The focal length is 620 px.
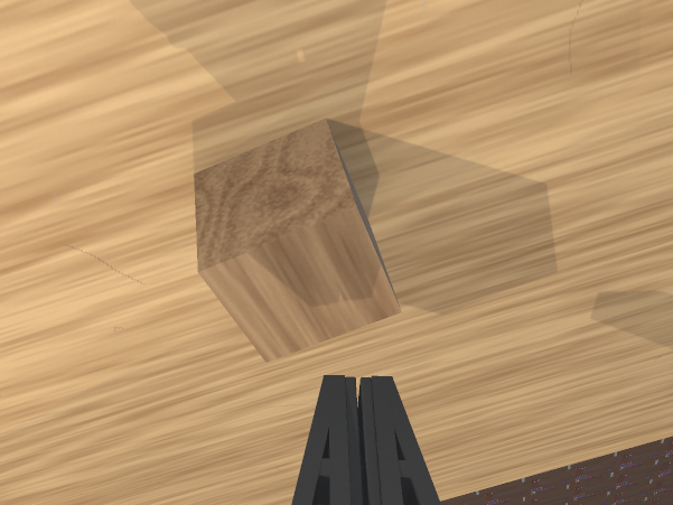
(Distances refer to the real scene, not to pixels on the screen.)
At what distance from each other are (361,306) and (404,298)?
0.058 metres

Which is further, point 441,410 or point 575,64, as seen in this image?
point 441,410

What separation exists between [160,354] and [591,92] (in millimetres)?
145

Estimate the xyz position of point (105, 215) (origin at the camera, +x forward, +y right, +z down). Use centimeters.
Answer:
(15.4, -5.8, -0.9)

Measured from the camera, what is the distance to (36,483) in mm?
229

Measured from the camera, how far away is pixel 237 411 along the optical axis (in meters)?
0.222

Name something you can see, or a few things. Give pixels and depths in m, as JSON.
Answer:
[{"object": "cube", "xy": [290, 244], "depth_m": 0.125}]

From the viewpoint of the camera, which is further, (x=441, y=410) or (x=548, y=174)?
(x=441, y=410)

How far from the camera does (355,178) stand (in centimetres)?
16.1

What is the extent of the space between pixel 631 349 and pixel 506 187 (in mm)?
111

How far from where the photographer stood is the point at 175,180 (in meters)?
0.151

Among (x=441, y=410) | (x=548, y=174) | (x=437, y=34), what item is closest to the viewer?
(x=437, y=34)

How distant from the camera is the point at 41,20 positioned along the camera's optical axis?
0.120m

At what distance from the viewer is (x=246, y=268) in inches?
5.01

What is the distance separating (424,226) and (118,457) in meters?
0.146

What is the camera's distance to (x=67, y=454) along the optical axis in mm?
220

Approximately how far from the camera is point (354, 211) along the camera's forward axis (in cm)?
12.2

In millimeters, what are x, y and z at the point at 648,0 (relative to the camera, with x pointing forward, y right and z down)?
(144, 71, -57)
